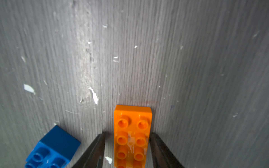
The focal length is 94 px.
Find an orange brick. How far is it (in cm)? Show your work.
Pixel: (133, 119)
Edges: (114, 136), (149, 136)
Span in pixels = 149 − 114 = 35 px
Actual span ≈ 3.0 cm
Depth = focal length × actual span / span in pixels = 94 × 3.0 / 35 = 8.1 cm
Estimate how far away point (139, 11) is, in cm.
6.4
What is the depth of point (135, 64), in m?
0.074
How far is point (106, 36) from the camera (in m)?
0.069
